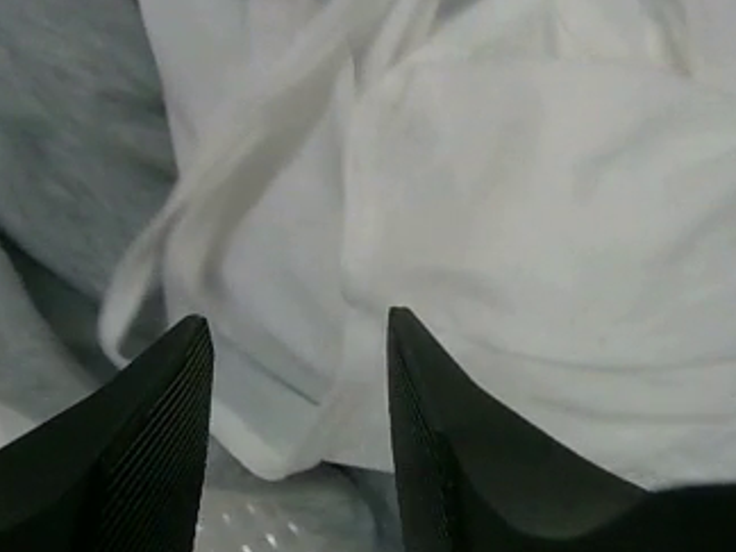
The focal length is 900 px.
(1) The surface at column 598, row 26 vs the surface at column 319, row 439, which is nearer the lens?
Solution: The surface at column 598, row 26
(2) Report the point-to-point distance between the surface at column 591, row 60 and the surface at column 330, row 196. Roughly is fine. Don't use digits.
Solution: Sixty-four millimetres
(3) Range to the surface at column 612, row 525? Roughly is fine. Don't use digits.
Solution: Forty-two millimetres
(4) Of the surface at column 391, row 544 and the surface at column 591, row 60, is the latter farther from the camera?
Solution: No
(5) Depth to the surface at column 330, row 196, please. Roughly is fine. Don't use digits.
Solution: Two hundred four millimetres
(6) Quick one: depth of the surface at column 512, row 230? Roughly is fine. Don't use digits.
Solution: One hundred ninety millimetres
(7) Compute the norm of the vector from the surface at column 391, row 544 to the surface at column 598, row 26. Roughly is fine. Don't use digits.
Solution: One hundred fifty-six millimetres
